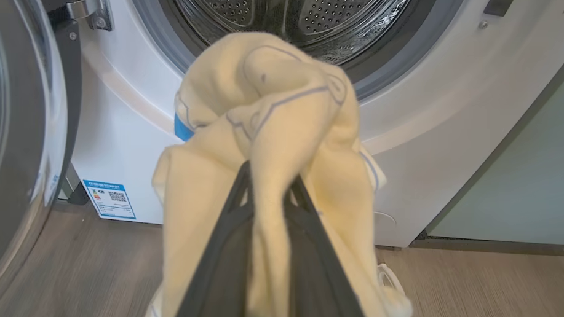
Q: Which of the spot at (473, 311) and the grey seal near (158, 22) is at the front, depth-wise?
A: the grey seal near (158, 22)
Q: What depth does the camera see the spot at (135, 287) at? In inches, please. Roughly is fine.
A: approximately 21 in
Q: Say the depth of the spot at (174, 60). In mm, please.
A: approximately 332 mm
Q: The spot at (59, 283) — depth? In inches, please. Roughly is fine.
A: approximately 20 in
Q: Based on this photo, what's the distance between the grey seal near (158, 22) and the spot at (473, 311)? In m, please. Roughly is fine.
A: approximately 0.69 m
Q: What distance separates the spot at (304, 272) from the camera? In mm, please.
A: approximately 70 mm
